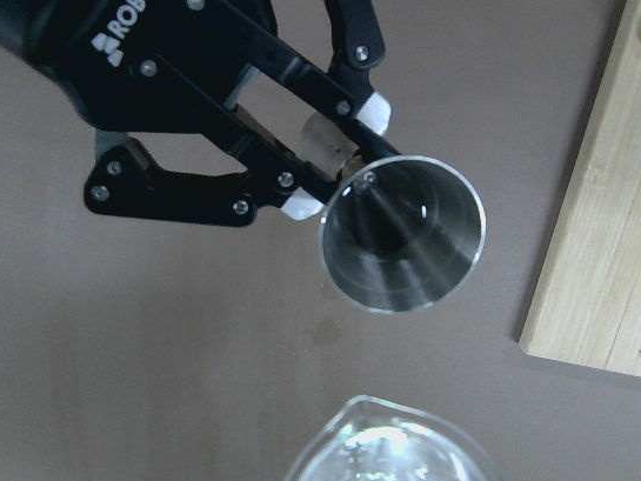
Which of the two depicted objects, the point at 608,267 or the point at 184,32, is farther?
the point at 608,267

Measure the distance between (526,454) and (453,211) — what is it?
371 millimetres

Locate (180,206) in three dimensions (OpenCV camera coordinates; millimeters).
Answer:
(-49, -12, 193)

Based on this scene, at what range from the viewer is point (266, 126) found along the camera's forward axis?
38.7cm

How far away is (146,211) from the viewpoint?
0.192 meters

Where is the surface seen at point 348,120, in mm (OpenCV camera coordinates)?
(10, -42, 189)

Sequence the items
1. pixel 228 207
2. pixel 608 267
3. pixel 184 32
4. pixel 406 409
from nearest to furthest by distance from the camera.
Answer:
pixel 184 32
pixel 228 207
pixel 608 267
pixel 406 409

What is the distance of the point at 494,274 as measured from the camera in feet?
1.356

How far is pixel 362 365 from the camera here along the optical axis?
43.5 centimetres

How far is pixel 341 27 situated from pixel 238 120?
0.150ft

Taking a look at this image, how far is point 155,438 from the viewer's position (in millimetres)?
456

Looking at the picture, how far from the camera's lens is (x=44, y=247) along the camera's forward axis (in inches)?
16.27

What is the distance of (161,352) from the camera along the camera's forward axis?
43.5 cm

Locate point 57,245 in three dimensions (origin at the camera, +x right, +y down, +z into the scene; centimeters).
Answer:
(-19.7, 0.3, 41.3)

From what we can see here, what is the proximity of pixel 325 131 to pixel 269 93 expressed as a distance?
0.613ft

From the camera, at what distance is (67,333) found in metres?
0.432

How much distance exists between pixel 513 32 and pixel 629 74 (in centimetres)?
8.2

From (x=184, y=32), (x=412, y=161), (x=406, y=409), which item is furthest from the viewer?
(x=406, y=409)

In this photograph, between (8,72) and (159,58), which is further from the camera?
(8,72)

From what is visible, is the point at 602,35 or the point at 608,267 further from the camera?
the point at 608,267

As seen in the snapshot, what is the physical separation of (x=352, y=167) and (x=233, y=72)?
0.056 metres

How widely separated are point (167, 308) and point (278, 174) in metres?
0.265

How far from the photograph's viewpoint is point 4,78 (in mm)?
381
